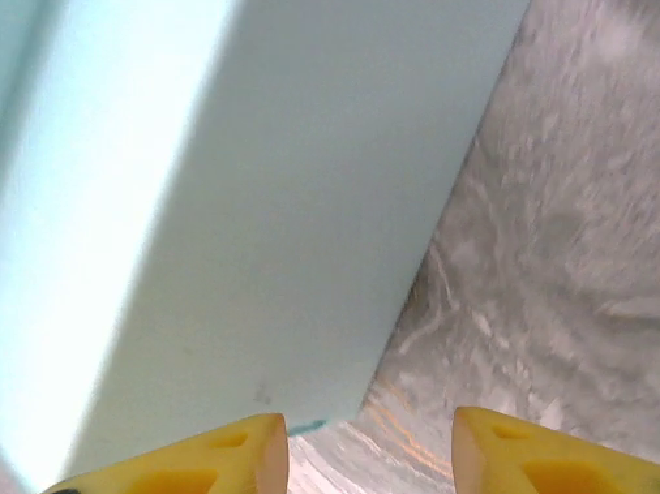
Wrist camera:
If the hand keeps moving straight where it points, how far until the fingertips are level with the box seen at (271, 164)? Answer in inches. approximately 1.0 inches
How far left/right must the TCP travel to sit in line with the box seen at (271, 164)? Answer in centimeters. 1.8 centimeters left
